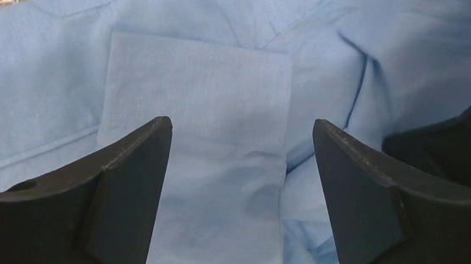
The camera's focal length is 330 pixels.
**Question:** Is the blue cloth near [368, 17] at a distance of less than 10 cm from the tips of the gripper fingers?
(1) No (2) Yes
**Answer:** 1

